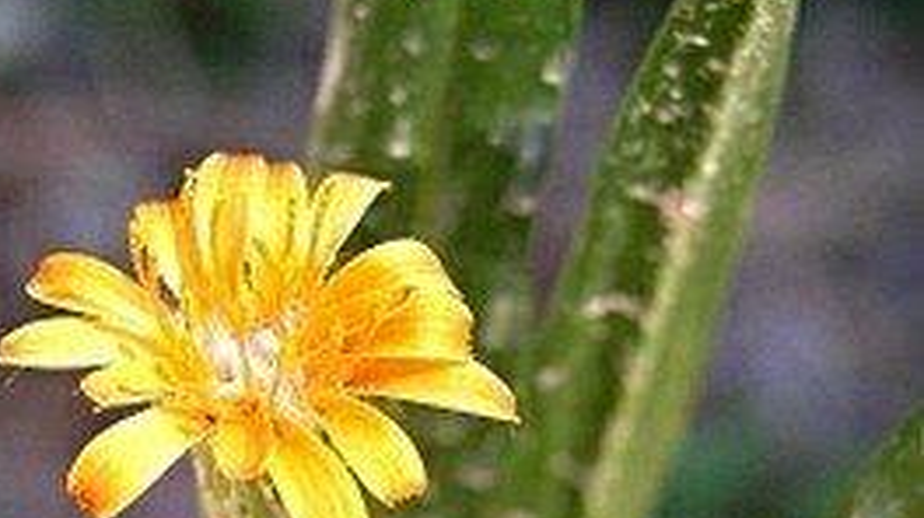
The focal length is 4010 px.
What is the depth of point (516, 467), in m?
0.207
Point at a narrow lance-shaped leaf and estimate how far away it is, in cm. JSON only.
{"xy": [624, 362], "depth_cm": 20.1}
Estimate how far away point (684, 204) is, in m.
0.190
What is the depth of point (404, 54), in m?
0.192
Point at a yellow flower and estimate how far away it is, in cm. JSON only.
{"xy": [260, 348], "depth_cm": 17.3}
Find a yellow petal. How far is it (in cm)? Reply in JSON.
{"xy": [439, 386], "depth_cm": 16.9}
